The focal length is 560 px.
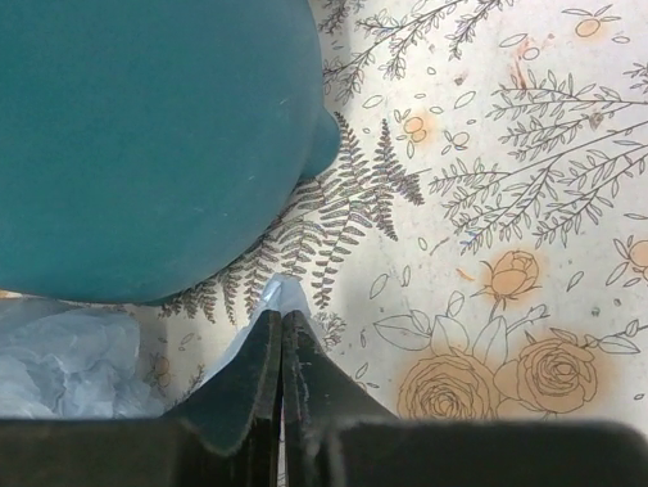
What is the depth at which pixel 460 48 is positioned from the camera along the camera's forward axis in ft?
0.852

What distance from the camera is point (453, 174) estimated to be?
0.243 meters

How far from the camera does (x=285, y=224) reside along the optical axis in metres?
0.279

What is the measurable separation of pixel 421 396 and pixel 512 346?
0.040 m

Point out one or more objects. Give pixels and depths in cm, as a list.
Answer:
- bin (32,109): 14.3 cm

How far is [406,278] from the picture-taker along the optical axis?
0.240m

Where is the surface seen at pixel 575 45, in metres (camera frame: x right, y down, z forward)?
(0.102, -0.080, 0.234)

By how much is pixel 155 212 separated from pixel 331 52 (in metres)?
0.149

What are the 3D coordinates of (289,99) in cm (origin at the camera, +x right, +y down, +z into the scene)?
(-1.4, -5.8, 22.5)

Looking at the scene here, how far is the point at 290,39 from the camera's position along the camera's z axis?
0.221 meters

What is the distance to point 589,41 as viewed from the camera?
23.2cm

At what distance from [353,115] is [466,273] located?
0.329ft

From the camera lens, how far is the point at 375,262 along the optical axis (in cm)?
24.9

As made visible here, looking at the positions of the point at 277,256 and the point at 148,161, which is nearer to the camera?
the point at 148,161

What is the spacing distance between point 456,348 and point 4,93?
6.97 inches

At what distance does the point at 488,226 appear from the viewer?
0.229 metres

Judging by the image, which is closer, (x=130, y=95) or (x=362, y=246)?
(x=130, y=95)

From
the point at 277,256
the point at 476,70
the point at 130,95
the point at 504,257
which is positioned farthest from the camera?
the point at 277,256
